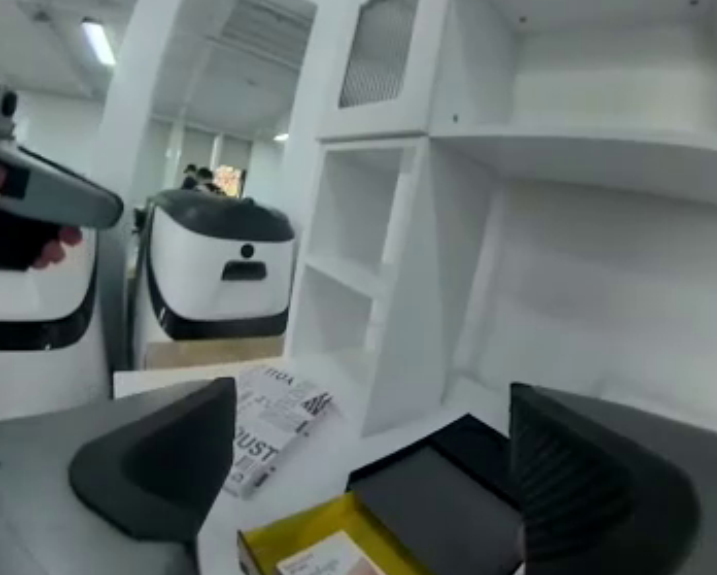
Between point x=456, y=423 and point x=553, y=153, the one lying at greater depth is point x=456, y=423.
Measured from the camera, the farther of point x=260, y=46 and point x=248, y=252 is point x=260, y=46.
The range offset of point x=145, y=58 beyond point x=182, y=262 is 15.2 cm.
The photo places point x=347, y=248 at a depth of 71.1 cm.
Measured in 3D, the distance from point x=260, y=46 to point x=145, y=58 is 132.4 cm.
